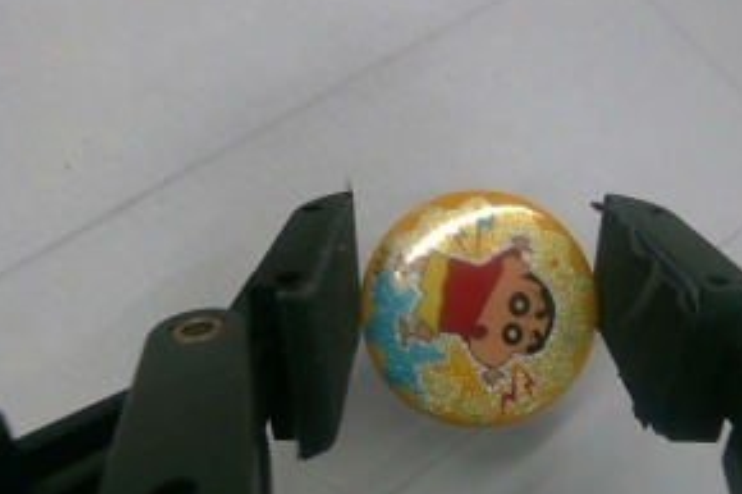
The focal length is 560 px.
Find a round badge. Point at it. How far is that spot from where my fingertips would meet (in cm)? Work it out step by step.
Where the fingertips would meet: at (464, 268), depth: about 10.8 cm
Round badge: at (479, 310), depth: about 9.5 cm
Forward = object depth - fingertip depth = 9.5 - 10.8 = -1.3 cm
Right of the fingertips: about 0.2 cm
Down from the fingertips: about 0.8 cm
Total distance = sqrt(forward^2 + right^2 + down^2) = sqrt((-1.3)^2 + 0.2^2 + 0.8^2) = 1.5 cm
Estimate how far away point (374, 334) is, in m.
0.098
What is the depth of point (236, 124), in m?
0.146
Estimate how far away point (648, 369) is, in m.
0.090
